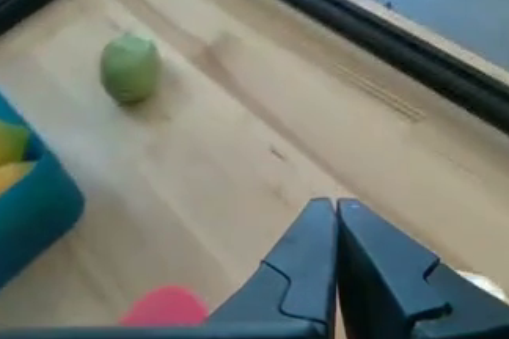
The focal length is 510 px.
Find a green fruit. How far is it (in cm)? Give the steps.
Pixel: (129, 61)
Endpoints: (130, 33), (130, 102)
Size in the image = 102 - 33 = 69 px
True size ≈ 5.4 cm
Depth = focal length * true size / size in the image = 510 * 5.4 / 69 = 39.9 cm
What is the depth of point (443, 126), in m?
0.34
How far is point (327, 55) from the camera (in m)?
0.39
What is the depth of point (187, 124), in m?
0.38
